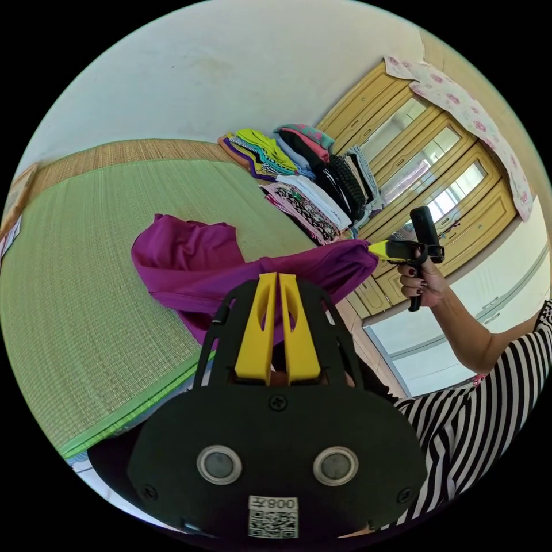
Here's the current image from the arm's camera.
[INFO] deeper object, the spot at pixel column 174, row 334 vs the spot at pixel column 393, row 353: The spot at pixel column 393, row 353
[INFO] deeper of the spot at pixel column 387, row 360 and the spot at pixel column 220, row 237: The spot at pixel column 387, row 360
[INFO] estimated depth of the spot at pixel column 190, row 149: 662 mm
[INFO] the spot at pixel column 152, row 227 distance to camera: 315 mm
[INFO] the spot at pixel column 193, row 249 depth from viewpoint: 387 mm
